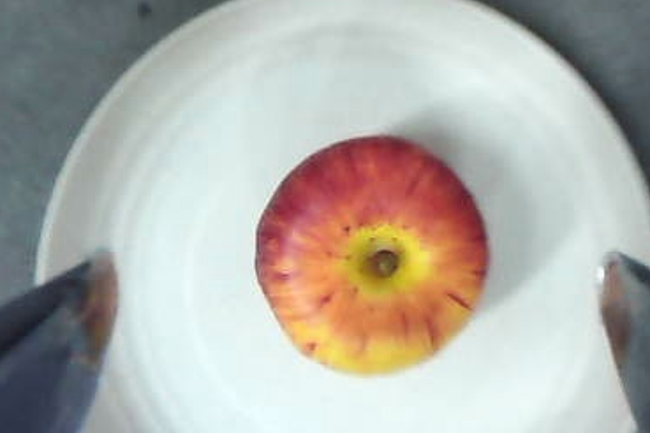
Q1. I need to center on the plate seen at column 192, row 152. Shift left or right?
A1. Left for the plate seen at column 192, row 152.

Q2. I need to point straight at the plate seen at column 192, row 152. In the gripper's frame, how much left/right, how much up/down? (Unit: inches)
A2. It's 2.3 in to the left and 1.4 in down.

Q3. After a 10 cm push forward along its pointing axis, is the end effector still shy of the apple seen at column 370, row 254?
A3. Nope.

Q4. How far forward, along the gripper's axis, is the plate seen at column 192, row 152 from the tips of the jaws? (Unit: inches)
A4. It's 5.4 in.

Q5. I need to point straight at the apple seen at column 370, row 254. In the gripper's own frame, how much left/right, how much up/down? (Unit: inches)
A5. To line the gripper up with the apple seen at column 370, row 254 in its own frame, it should move 0.1 in to the right and 1.5 in down.

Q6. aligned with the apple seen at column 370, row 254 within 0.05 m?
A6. Yep.

